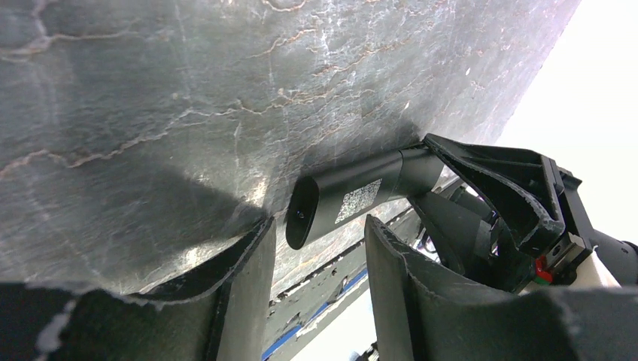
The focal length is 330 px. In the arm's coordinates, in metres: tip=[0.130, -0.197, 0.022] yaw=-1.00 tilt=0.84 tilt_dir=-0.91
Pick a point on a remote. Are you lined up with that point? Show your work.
Remote: pixel (353, 197)
Going straight down, the gripper lands at: (311, 217)
Error right in the picture ~ 0.030 m
Error up in the picture ~ -0.009 m (measured in the arm's xy plane; from this camera angle, the point appears above the landing spot)
Picture right, in the arm's axes = (cos(yaw), sin(yaw)) = (cos(-1.00), sin(-1.00)) = (0.540, -0.841)
Picture up, in the arm's axes = (-sin(yaw), cos(yaw)) = (0.841, 0.540)
Move = error right * picture right + error up * picture up = 0.030 * (0.540, -0.841) + (-0.009) * (0.841, 0.540) = (0.009, -0.030) m
Goal = tip + move = (0.130, -0.197) + (0.009, -0.030) = (0.139, -0.227) m
Distance to move = sqrt(0.009**2 + (-0.030)**2) = 0.031 m
Lined up (within 0.02 m)? 0.031 >= 0.02, so no
